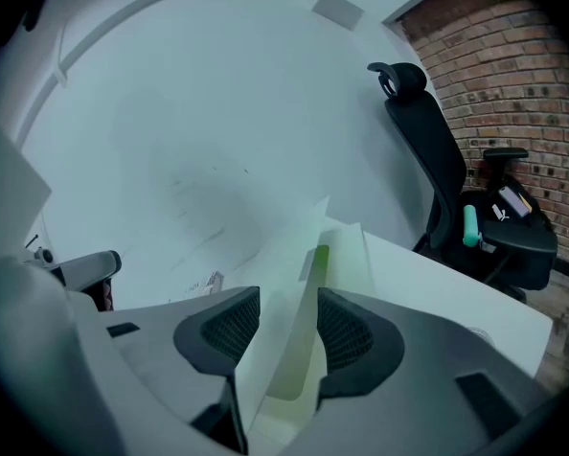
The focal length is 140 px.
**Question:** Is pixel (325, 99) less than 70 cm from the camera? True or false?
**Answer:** true

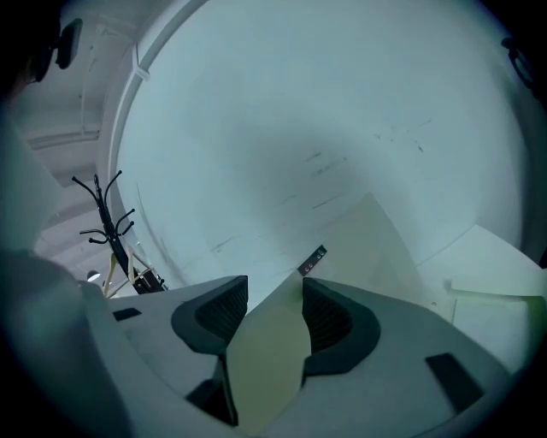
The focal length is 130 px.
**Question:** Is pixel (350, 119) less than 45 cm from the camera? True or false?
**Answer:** true

